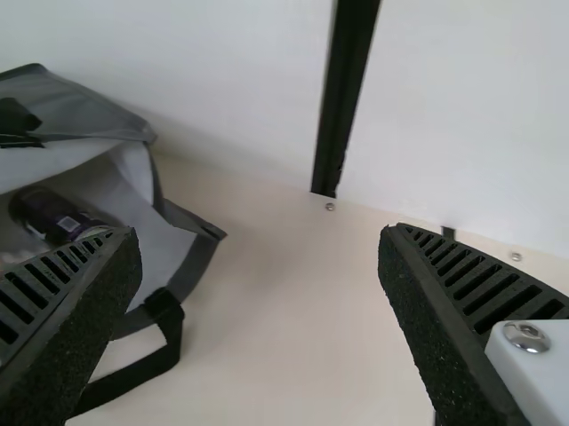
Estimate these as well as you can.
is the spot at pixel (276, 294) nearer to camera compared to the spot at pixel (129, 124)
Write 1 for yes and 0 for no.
0
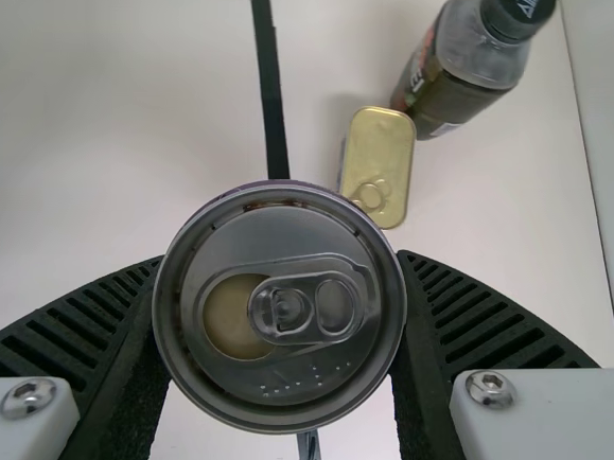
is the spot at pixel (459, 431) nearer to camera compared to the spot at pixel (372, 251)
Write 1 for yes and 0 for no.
1
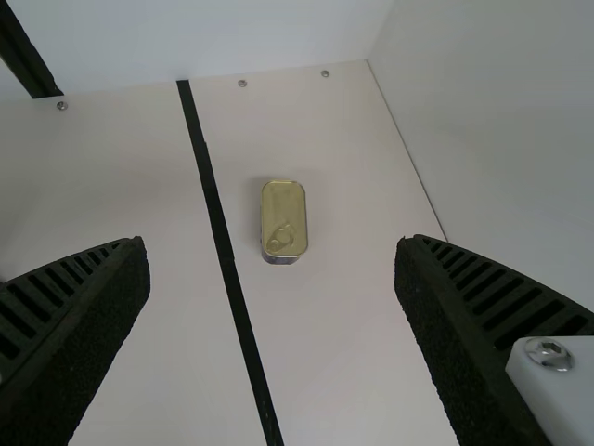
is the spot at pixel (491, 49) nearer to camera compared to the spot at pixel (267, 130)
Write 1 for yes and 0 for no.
1
